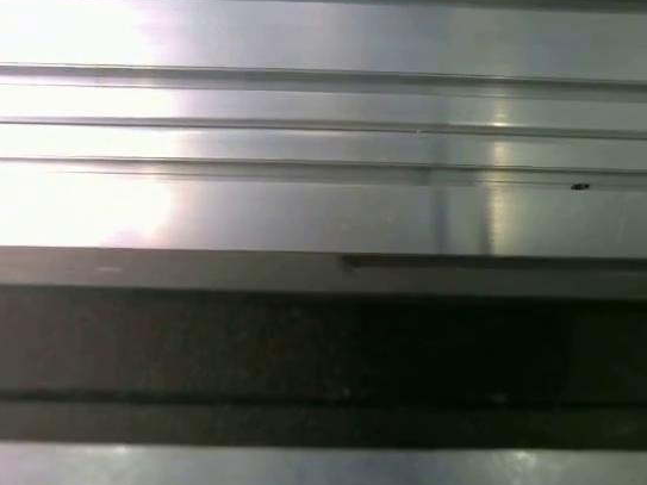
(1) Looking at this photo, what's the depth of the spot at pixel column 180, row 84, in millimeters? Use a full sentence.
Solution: The distance from the camera to the spot at pixel column 180, row 84 is 212 millimeters.
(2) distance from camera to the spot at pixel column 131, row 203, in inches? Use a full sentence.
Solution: The estimated depth of the spot at pixel column 131, row 203 from the camera is 8.5 inches.
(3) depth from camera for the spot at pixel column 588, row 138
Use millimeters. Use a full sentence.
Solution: From the viewpoint of this photo, the spot at pixel column 588, row 138 is 213 millimeters away.
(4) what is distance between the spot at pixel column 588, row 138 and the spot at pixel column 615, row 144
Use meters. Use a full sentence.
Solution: Measured in 3D, the distance from the spot at pixel column 588, row 138 to the spot at pixel column 615, row 144 is 0.013 meters.
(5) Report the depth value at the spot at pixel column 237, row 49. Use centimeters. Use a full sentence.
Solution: In camera coordinates, the spot at pixel column 237, row 49 has a depth of 20.9 centimeters.
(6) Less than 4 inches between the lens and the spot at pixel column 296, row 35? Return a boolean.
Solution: false
